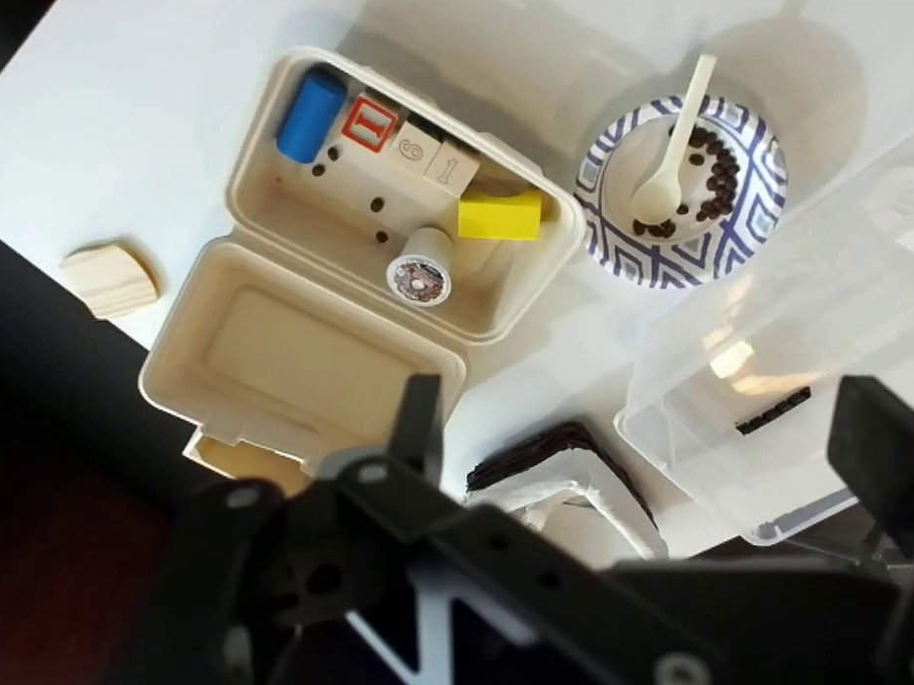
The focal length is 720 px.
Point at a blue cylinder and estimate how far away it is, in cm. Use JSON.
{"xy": [311, 115], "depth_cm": 50.5}
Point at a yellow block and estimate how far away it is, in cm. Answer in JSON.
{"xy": [500, 216], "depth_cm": 53.3}
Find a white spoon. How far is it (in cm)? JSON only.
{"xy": [675, 157], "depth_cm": 50.8}
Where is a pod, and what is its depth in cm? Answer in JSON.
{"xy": [422, 270], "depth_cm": 54.3}
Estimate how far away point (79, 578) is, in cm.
107.8
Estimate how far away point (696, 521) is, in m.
0.762
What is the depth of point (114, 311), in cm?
63.9
